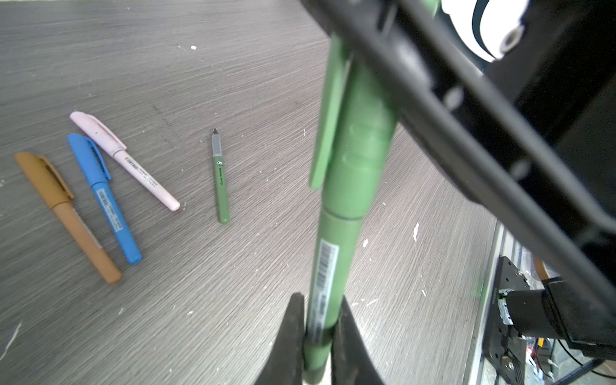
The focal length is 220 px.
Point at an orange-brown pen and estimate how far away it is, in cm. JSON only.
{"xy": [71, 223], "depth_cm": 19.2}
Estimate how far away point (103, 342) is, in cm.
17.5
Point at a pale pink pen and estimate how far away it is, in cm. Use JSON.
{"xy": [133, 166], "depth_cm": 23.3}
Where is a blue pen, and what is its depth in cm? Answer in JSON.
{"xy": [106, 203], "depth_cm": 20.9}
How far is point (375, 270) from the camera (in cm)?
30.9
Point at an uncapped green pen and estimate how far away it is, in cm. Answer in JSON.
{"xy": [220, 187], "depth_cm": 26.6}
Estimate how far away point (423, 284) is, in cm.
33.5
